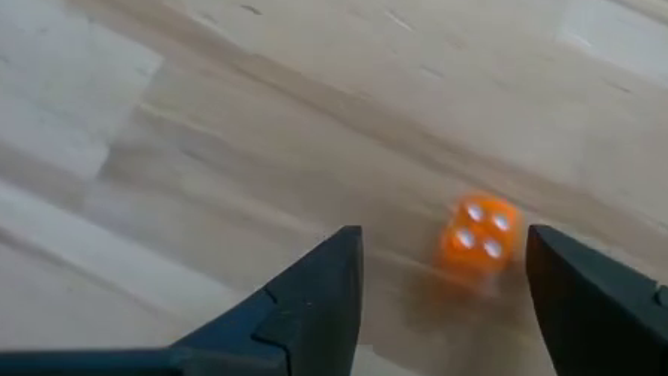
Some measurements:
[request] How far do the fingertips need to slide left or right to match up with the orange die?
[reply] Right 0.6 cm.
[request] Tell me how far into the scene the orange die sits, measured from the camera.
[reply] 11.2 cm.
